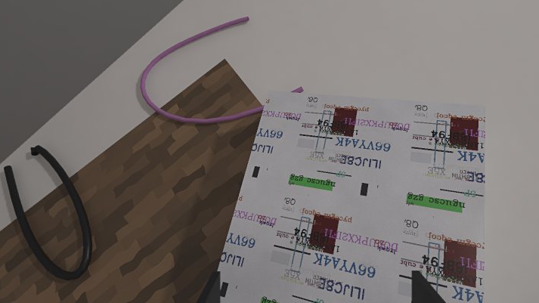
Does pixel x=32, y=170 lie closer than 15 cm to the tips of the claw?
no
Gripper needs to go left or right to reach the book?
right
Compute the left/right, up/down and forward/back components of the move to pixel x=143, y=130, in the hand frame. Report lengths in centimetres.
left by 16.1 cm, up by 6.4 cm and forward by 19.0 cm
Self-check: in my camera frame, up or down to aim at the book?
up
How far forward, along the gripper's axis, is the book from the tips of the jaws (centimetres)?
6.9 cm
